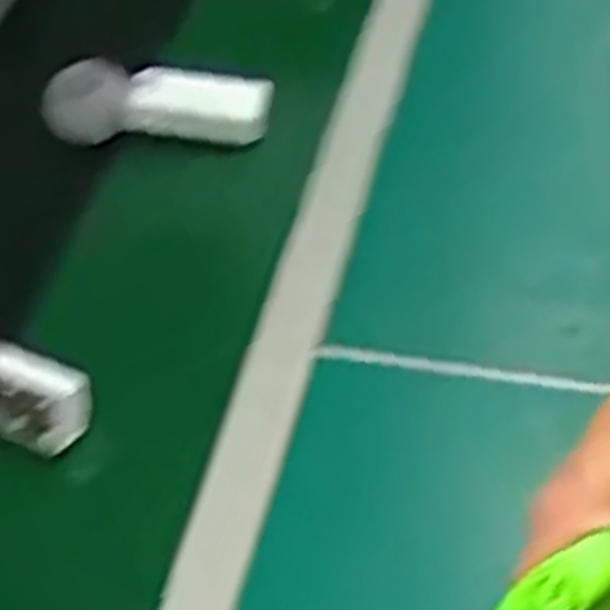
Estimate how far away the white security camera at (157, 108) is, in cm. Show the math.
Edge pixels: (41, 100), (272, 102)
Real size ~ 18.4 cm
Size in the image = sqrt((272 - 41)**2 + (102 - 100)**2) = 231 px
Focal length ~ 1150 px
Distance from the camera = focal length * real size / size in the image = 1150 * 18.4 / 231 = 91.6 cm
